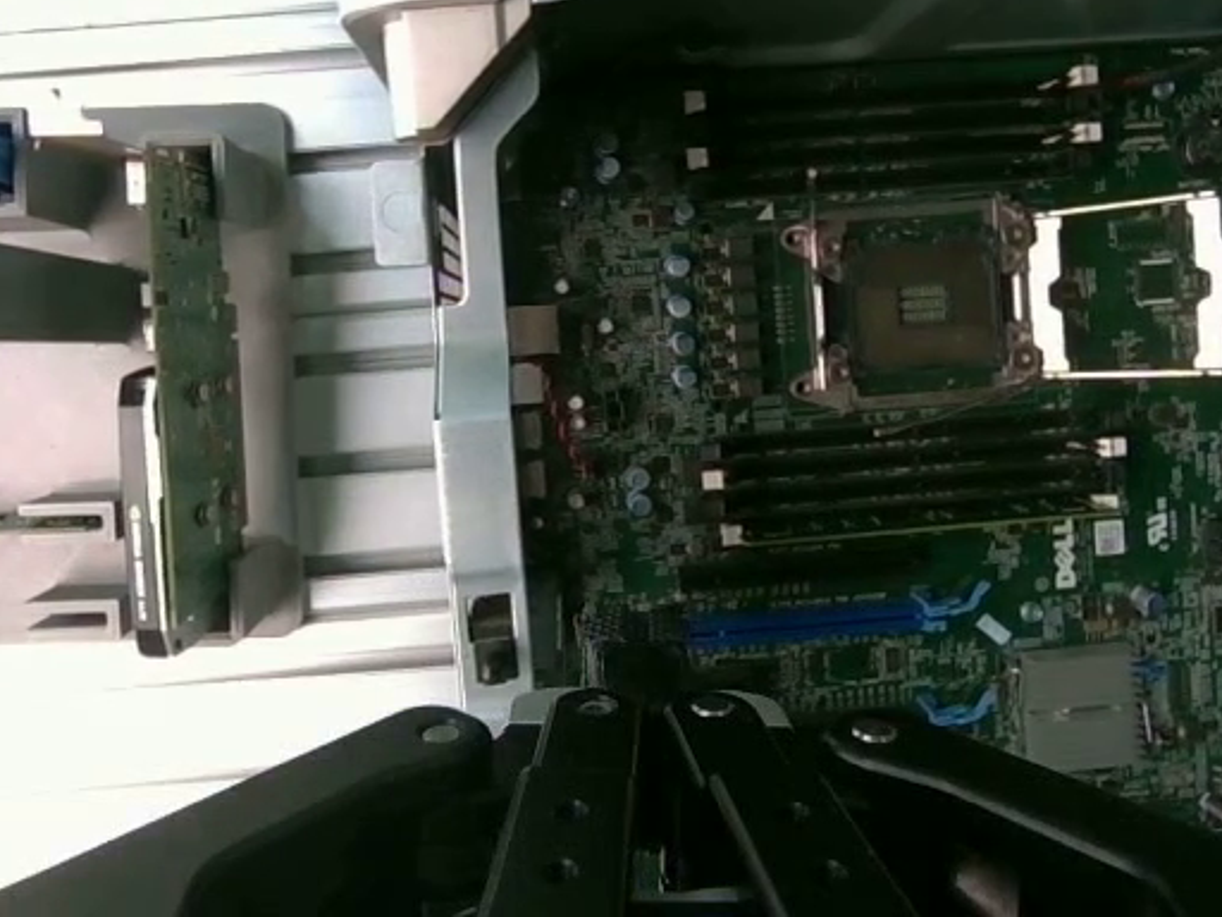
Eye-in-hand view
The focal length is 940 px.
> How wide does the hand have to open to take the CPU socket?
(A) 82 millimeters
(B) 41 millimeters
(A)
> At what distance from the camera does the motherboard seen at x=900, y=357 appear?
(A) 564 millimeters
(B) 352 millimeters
(B)
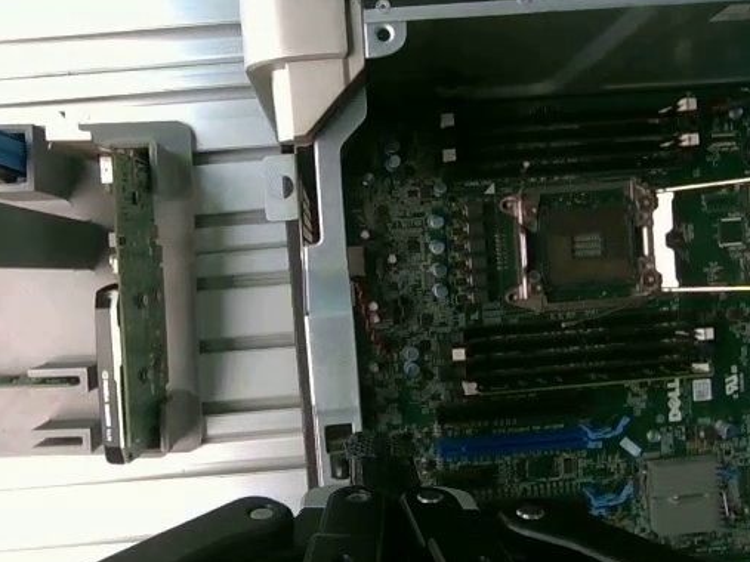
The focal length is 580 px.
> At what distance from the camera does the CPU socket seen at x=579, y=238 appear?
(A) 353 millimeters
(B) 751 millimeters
(A)
